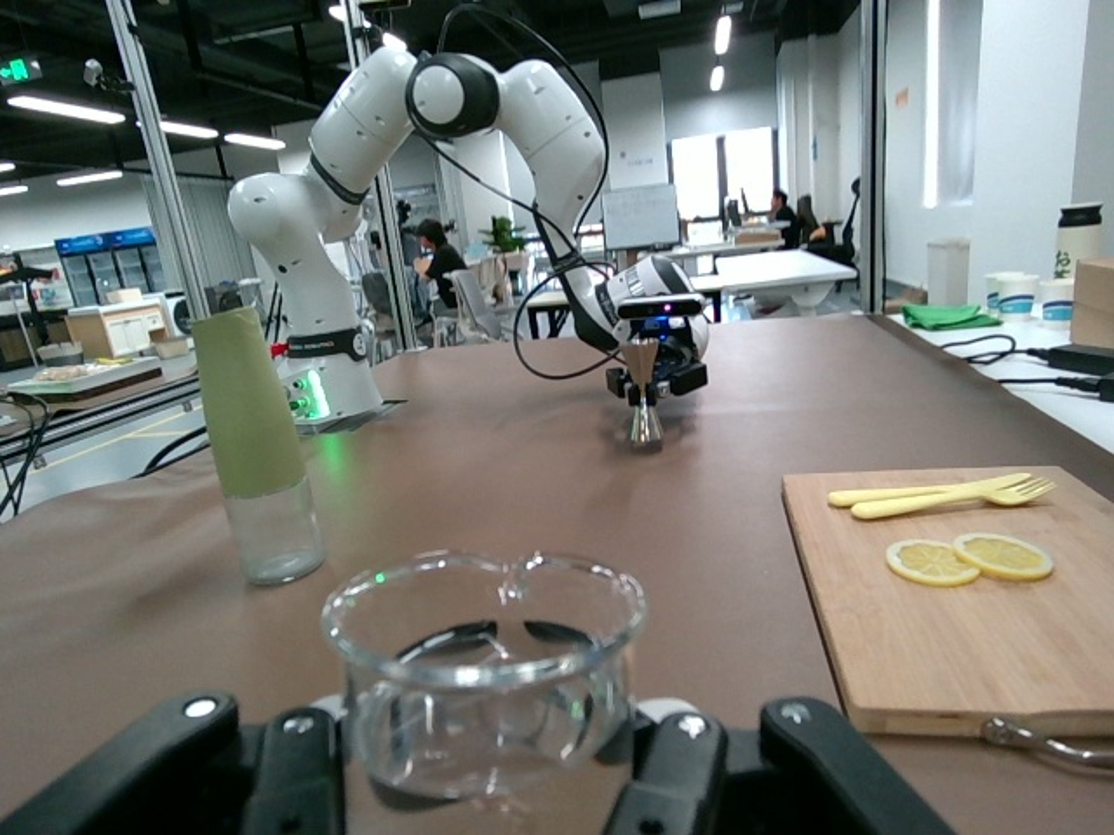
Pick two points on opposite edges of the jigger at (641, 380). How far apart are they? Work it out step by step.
Actual size ≈ 12.9 cm
Edge pixels: (639, 338), (645, 447)
Apparent size = √((645 - 639)² + (447 - 338)²) = 109 px
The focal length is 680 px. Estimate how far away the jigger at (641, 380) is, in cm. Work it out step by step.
Distance = focal length × actual size / apparent size = 680 × 12.9 / 109 = 80.5 cm
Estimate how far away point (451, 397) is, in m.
1.21
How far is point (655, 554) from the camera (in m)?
0.56
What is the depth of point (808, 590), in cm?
47.9
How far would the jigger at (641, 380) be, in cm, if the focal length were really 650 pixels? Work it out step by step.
Distance = focal length × actual size / apparent size = 650 × 12.9 / 109 = 76.9 cm
